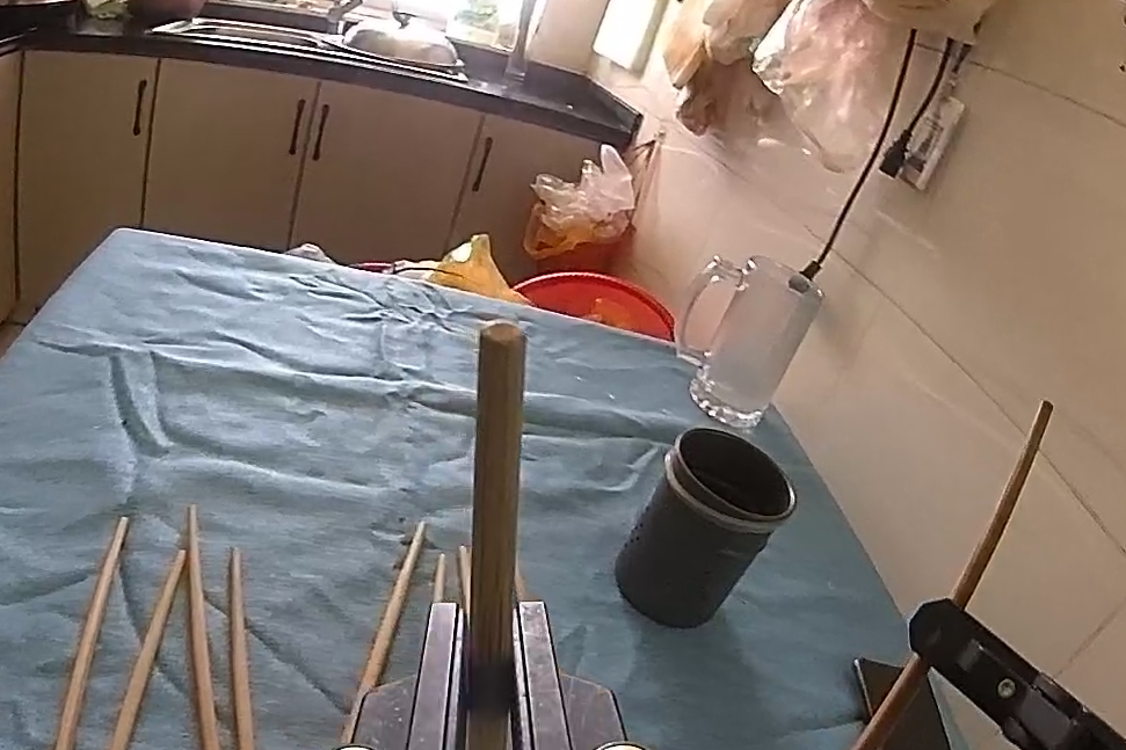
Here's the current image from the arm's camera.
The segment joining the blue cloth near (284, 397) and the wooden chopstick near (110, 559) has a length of 19.4 cm.
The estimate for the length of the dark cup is 12.7 cm.
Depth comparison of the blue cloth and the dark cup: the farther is the blue cloth.
